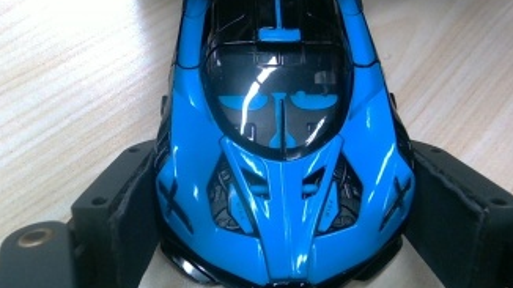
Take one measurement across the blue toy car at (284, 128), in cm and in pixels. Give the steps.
True size: about 5.9 cm
Edge pixels: (161, 128), (403, 128)
Apparent size = 403 - 161 = 242 px
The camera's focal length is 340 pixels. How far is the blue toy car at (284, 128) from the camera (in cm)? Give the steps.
Distance from the camera = focal length * true size / apparent size = 340 * 5.9 / 242 = 8.3 cm
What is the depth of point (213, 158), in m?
0.080
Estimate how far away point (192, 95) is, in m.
0.088
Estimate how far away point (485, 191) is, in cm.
6.4
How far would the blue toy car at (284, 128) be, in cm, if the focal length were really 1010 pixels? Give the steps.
Distance from the camera = focal length * true size / apparent size = 1010 * 5.9 / 242 = 24.6 cm
